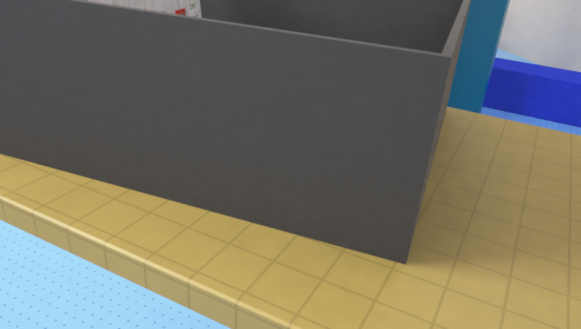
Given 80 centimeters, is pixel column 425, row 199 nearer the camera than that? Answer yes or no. yes
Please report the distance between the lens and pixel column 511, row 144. approximately 63.0 centimeters
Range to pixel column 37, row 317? approximately 132.4 centimeters
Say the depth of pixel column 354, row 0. approximately 70.9 centimeters
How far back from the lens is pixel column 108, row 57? approximately 41.6 centimeters
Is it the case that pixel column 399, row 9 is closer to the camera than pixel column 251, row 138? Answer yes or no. no
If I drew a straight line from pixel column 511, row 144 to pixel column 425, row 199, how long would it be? approximately 21.0 centimeters
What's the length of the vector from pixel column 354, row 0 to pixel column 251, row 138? approximately 39.8 centimeters
